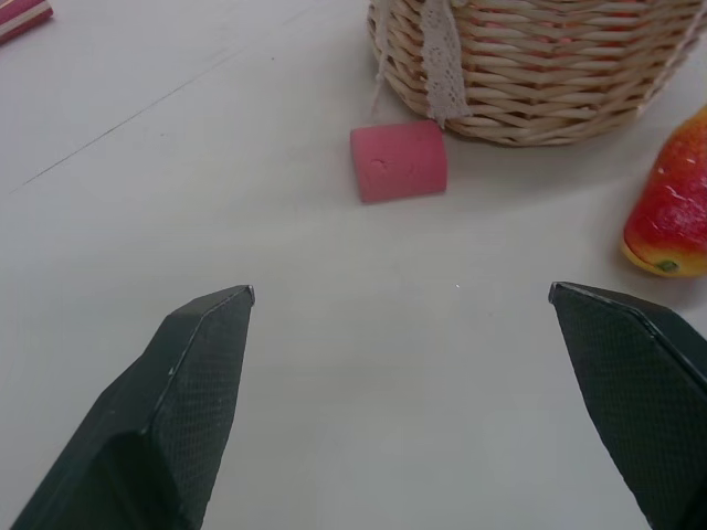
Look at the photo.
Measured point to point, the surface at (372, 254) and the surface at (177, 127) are 0.174 metres apart.
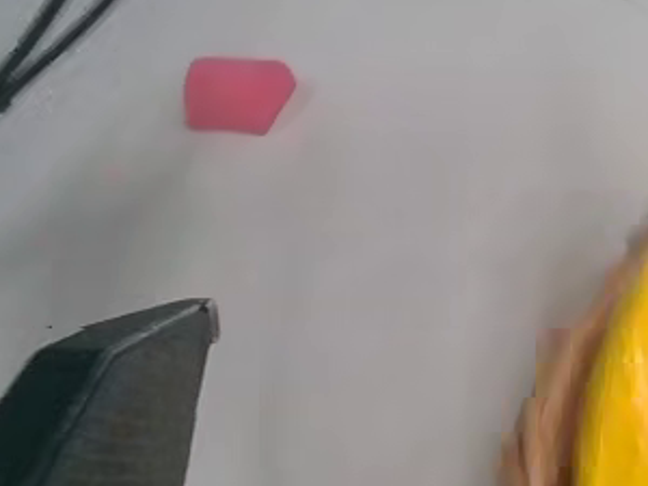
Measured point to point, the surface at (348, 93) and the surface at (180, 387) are 0.388 metres apart.
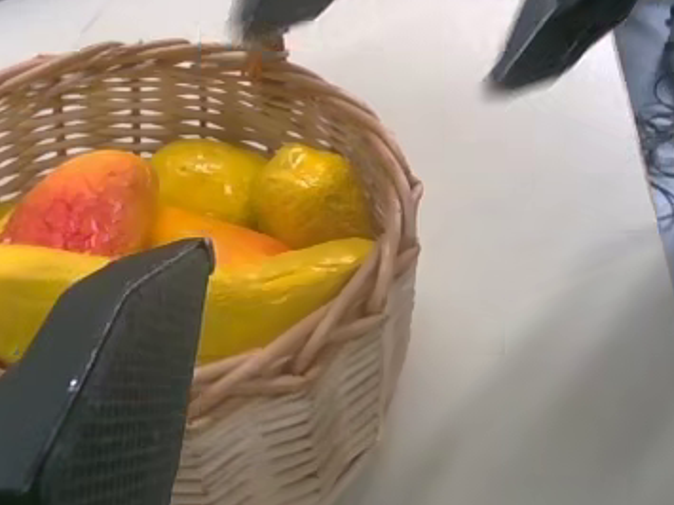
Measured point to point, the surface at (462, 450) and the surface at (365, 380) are 0.091 metres apart.
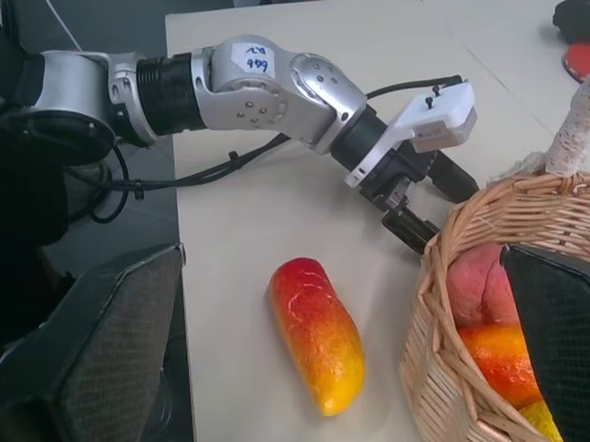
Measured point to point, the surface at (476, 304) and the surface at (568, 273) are 0.220 metres apart.
